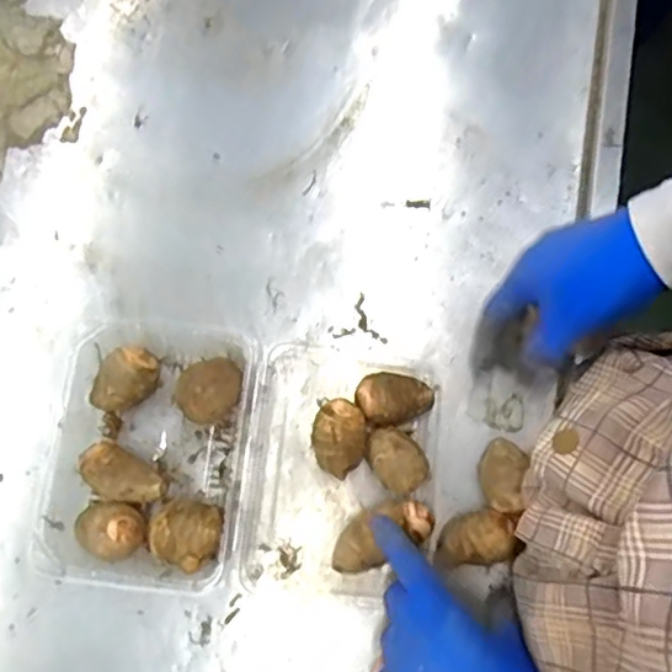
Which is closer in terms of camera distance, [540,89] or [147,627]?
[147,627]

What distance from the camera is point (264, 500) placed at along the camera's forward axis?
1.635ft

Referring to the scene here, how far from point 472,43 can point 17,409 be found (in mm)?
466

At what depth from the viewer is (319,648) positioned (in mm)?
482

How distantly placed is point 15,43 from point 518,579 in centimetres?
56.3

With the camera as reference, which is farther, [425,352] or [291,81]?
[291,81]

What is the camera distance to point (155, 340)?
51.8 centimetres

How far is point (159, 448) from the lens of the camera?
0.51 meters

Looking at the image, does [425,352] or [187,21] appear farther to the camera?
[187,21]

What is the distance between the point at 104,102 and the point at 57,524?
33.4cm

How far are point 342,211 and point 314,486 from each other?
21.4cm

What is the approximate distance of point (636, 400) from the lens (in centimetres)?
38.2

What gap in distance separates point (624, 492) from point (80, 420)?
0.36m

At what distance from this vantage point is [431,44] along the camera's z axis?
0.57 metres

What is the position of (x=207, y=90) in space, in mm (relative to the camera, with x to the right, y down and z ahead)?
(-106, -203, 571)

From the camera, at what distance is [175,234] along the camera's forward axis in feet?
1.79

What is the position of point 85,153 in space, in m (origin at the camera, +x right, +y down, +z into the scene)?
(-0.203, -0.148, 0.560)

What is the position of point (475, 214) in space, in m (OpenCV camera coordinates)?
(0.110, -0.095, 0.544)

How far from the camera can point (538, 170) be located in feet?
1.81

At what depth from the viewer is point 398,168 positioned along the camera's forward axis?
0.55 meters
